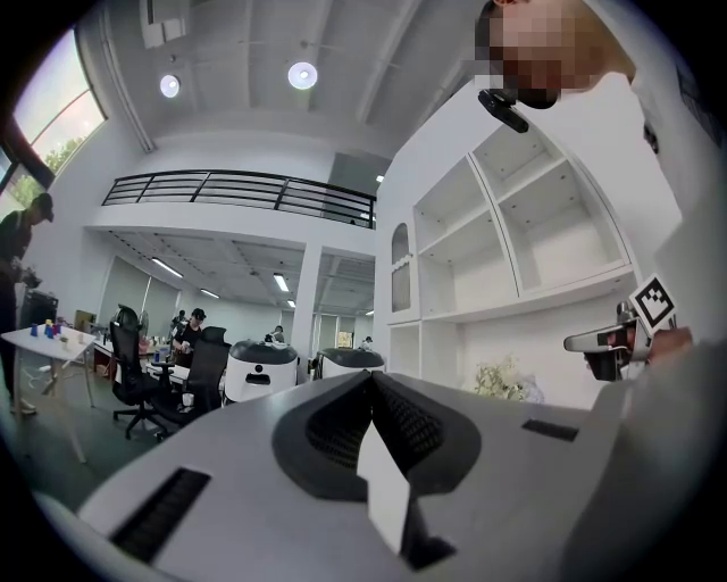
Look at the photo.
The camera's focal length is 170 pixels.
The distance from the camera to pixel (281, 183) is 2390 millimetres.
Seen from the camera, pixel (232, 387) lies at a depth of 904 millimetres.
Between pixel (291, 227) and pixel (411, 268), the one that comes first in depth is pixel (411, 268).
Along the camera's viewing axis, pixel (452, 331) is 753 millimetres out.
Between pixel (281, 183) and pixel (499, 257), the distance is 3075 millimetres.
The camera is separated from pixel (462, 244) by 678 millimetres.
From the look of it, pixel (499, 257) is 617 millimetres from the camera.
